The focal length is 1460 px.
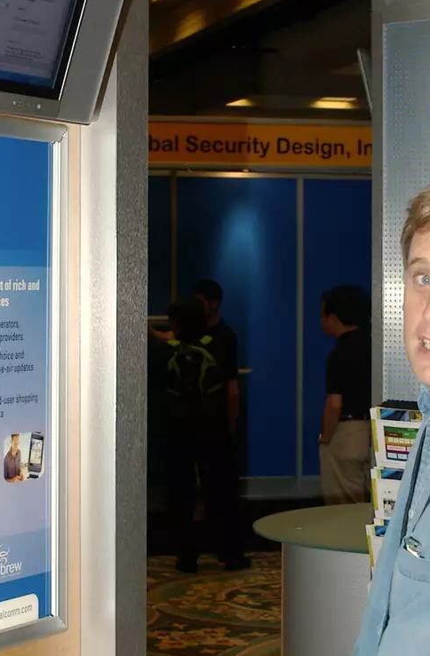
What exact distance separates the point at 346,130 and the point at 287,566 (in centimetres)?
604

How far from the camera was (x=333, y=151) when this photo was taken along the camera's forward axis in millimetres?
10094

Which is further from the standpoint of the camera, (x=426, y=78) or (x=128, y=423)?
(x=426, y=78)

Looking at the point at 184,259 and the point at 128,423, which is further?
the point at 184,259

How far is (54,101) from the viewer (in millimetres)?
2288

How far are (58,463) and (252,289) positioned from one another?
7616 mm

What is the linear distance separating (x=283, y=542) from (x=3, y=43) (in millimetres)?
2639

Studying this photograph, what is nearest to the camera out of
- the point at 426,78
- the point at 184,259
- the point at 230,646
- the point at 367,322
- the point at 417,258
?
the point at 417,258

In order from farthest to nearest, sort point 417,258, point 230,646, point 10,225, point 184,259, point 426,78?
point 184,259
point 230,646
point 426,78
point 10,225
point 417,258

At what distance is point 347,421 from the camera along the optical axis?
8.08 metres

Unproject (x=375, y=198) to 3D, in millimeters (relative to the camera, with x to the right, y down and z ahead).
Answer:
(531, -429, 4814)

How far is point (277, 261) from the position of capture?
10043mm

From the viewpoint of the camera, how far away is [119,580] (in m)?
2.50

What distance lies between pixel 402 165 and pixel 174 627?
337 cm

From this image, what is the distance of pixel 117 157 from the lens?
98.5 inches

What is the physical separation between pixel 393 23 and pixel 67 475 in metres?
2.68

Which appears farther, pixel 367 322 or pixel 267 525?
pixel 367 322

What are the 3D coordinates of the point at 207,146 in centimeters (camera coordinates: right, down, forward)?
(-5, -123, 982)

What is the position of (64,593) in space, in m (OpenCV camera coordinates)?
(-0.25, 0.45, 2.44)

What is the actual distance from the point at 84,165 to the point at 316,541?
219cm

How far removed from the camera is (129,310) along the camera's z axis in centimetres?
253

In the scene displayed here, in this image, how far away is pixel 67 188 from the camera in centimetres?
244

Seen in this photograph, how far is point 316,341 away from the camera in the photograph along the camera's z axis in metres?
10.2
